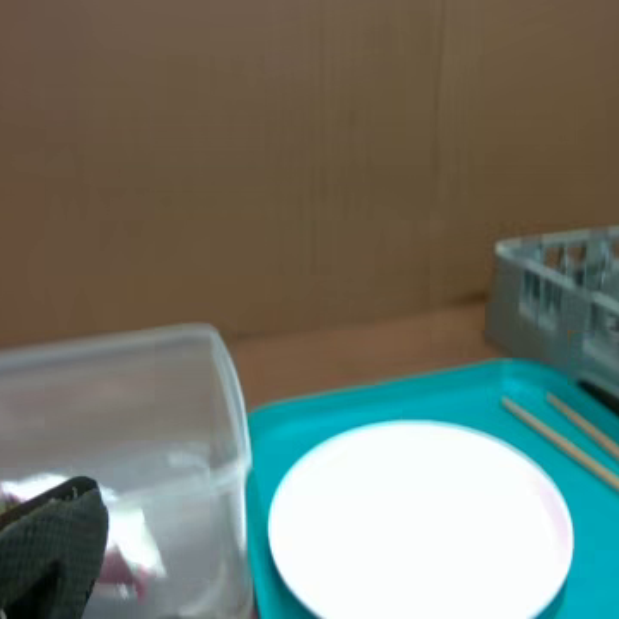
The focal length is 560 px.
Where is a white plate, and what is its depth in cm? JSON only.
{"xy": [422, 527], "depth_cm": 36.3}
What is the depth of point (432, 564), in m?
0.34
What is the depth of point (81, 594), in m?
0.09
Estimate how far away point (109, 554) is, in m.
0.25
